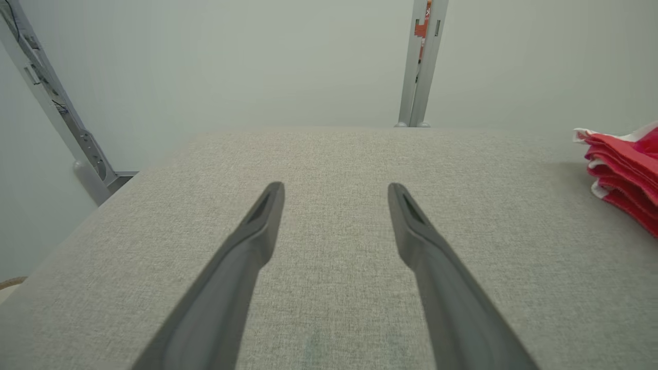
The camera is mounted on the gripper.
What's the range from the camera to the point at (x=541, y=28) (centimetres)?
57.2 cm
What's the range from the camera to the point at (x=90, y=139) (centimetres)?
77.3 cm
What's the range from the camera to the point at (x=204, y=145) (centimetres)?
38.8 cm
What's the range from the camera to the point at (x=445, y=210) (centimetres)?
23.9 cm
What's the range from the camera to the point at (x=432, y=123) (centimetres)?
72.4 cm
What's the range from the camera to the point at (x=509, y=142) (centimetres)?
35.9 cm
